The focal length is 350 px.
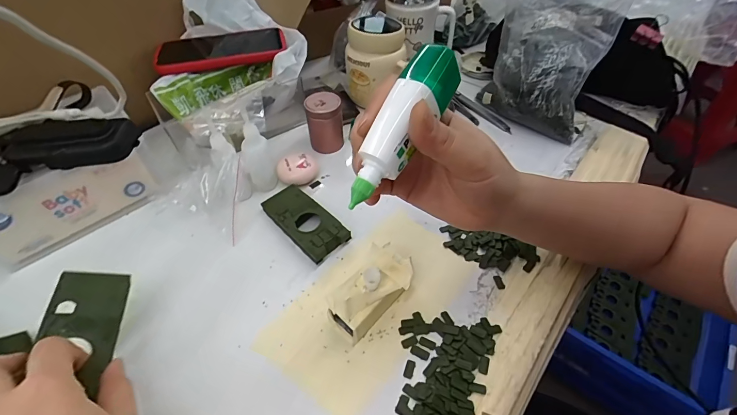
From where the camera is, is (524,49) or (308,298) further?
(524,49)

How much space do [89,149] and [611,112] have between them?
63.4 centimetres

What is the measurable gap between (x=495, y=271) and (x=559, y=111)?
244 millimetres

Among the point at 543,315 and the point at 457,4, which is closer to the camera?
the point at 543,315

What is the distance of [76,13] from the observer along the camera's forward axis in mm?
526

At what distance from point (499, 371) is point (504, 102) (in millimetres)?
353

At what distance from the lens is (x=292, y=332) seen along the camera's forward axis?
0.31 meters

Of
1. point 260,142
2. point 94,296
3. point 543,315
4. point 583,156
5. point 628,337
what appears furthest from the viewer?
point 628,337

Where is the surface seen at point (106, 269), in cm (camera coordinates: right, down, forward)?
(-27.8, 6.5, 36.8)

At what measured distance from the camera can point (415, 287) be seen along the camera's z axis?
33.3 centimetres

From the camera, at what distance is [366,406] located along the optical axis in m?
0.27

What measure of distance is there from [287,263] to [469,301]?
0.596ft

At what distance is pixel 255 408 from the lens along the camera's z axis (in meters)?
0.27

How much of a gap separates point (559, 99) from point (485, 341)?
1.057ft

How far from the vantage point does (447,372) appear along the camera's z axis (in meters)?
0.28

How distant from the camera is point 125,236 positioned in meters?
0.39

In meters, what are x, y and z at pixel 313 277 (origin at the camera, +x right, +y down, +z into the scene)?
(-0.054, 0.069, 0.342)

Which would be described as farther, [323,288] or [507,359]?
[323,288]

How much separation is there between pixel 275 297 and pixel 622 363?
0.83 meters

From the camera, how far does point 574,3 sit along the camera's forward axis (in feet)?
1.45

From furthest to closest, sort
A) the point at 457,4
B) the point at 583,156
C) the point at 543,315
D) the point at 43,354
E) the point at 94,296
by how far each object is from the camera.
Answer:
the point at 457,4, the point at 583,156, the point at 543,315, the point at 94,296, the point at 43,354

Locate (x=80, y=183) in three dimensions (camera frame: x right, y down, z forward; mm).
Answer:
(-291, -24, 352)

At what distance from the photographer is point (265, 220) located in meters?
0.39
